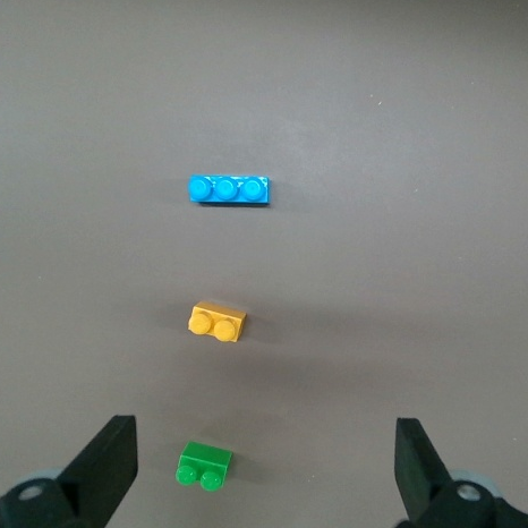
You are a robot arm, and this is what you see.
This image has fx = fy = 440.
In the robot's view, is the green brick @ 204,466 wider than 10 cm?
No.

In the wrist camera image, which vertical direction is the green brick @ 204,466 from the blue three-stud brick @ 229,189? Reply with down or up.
Down.

